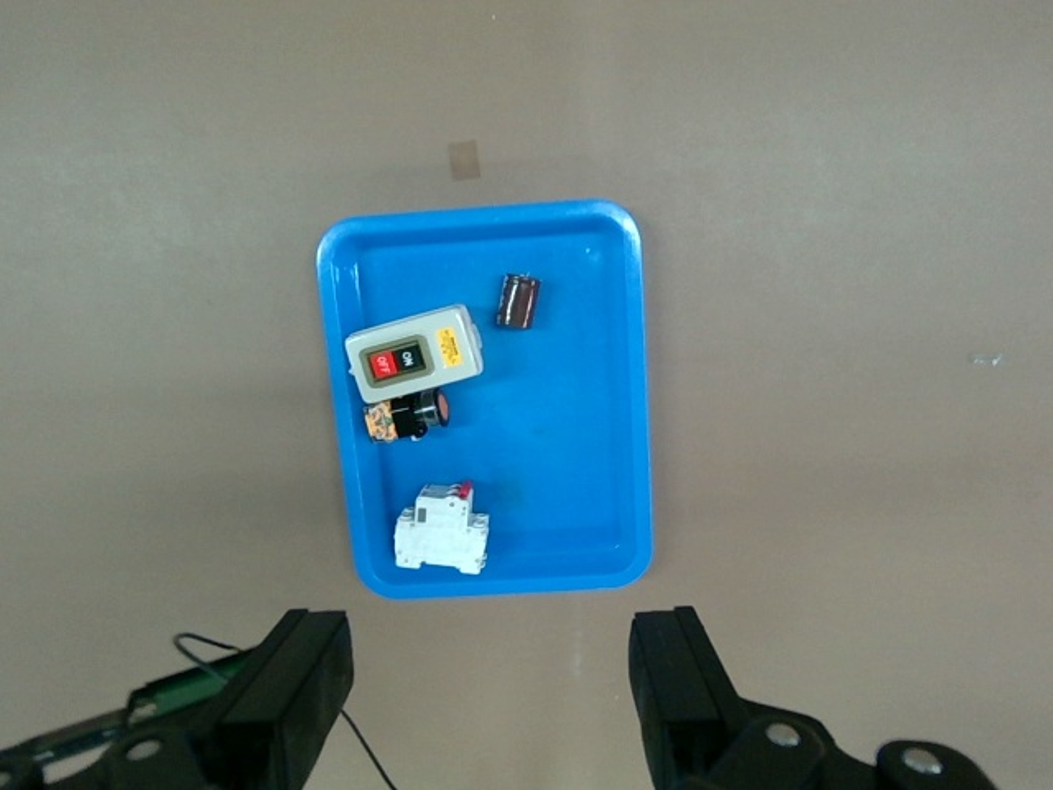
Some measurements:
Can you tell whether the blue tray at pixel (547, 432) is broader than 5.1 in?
Yes.

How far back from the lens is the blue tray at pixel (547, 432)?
Around 569 mm.

